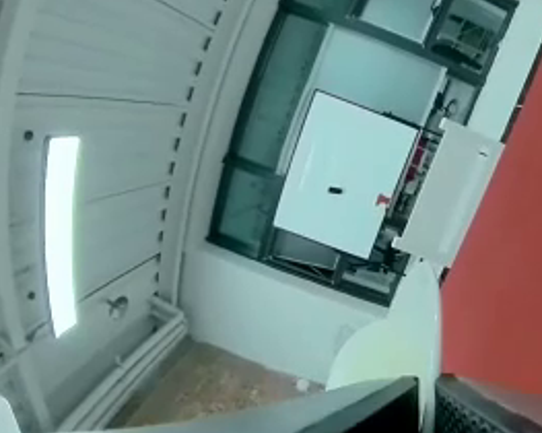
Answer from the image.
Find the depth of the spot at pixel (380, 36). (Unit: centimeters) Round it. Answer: Estimated at 261 centimeters.
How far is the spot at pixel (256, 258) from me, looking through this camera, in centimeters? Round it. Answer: The spot at pixel (256, 258) sits about 360 centimeters away.
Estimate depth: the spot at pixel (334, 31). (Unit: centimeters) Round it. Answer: 281 centimeters, roughly.
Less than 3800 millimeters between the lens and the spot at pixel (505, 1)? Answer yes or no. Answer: Yes.
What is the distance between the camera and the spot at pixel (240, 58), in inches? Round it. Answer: I'd say 118 inches.
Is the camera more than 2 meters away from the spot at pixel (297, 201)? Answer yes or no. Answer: Yes.
